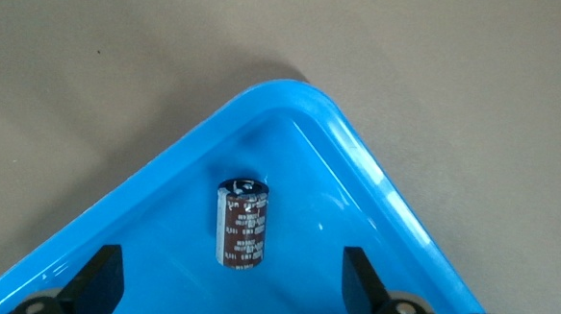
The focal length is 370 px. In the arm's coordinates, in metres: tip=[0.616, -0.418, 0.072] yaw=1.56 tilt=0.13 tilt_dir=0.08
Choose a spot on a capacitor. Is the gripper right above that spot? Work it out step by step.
Capacitor: pixel (242, 224)
Where the gripper would land: (236, 220)
Error right in the picture ≈ 0.003 m
Error up in the picture ≈ -0.002 m
Picture right, in the arm's axes = (cos(yaw), sin(yaw)) = (cos(1.56), sin(1.56)) = (0.011, 1.000)
Picture up, in the arm's axes = (-sin(yaw), cos(yaw)) = (-1.000, 0.011)
Move = error right · picture right + error up · picture up = 0.003 · (0.011, 1.000) + (-0.002) · (-1.000, 0.011) = (0.002, 0.003) m
Target = tip + move = (0.616, -0.418) + (0.002, 0.003) = (0.618, -0.415) m
Length of the move = √(0.002² + 0.003²) = 0.004 m
Lined up (within 0.02 m)? 0.004 < 0.02, so yes
